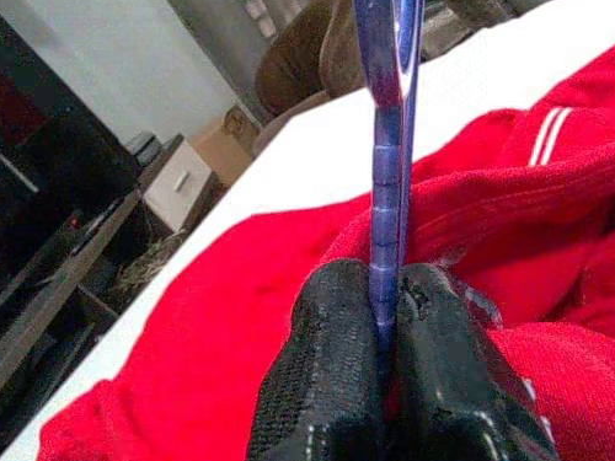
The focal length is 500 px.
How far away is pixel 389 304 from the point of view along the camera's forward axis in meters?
0.081

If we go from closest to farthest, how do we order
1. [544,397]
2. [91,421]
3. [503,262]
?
[544,397], [503,262], [91,421]

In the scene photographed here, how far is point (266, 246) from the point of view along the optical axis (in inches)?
18.71

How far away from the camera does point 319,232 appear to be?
0.422 m

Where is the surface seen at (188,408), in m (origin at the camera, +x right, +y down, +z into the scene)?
(-0.086, 0.130, 0.365)

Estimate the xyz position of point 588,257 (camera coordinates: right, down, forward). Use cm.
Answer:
(12.5, 1.2, 21.5)

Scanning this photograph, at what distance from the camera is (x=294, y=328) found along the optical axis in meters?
0.074

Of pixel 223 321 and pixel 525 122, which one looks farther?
pixel 223 321

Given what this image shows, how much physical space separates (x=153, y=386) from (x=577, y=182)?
0.379 metres

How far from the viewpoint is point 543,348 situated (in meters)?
0.095

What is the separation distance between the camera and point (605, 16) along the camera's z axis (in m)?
0.443

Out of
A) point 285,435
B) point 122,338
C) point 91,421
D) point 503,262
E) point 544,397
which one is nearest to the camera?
point 285,435

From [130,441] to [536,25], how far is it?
21.22 inches

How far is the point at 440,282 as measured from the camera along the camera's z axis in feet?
0.268

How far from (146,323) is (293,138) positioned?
1.231ft

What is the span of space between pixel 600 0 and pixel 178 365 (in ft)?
1.697

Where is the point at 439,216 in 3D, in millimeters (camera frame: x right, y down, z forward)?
(43, -4, 163)

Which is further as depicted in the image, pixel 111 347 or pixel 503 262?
pixel 111 347

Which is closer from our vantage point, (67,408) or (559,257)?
(559,257)

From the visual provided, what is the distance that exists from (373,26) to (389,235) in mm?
31

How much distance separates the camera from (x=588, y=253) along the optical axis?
8.31 inches

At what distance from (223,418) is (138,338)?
9.95 inches

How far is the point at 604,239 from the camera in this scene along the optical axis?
0.216m
